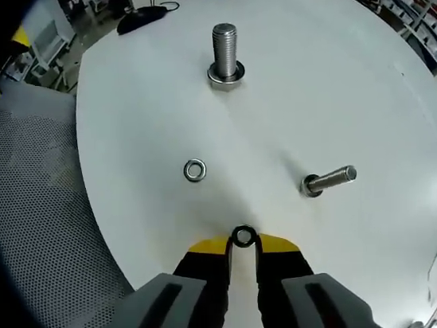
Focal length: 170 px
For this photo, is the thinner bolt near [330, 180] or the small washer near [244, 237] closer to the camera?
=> the thinner bolt
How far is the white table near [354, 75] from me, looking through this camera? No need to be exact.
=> approximately 7 inches
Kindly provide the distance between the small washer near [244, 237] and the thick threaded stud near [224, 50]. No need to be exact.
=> approximately 6 inches
